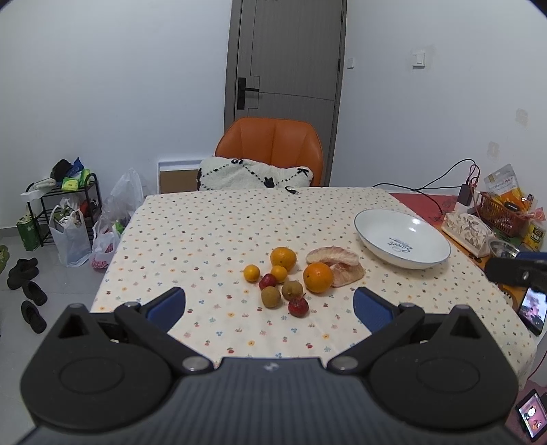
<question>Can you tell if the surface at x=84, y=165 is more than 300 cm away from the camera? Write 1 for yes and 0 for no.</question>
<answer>0</answer>
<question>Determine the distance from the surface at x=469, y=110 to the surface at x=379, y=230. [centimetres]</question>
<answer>Approximately 83.8 cm.</answer>
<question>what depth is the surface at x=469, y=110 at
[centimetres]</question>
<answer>Approximately 74.2 cm.</answer>
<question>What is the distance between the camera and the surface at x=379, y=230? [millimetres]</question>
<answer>Approximately 495 mm.</answer>
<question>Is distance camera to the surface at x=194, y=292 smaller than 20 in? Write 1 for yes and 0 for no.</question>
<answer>1</answer>
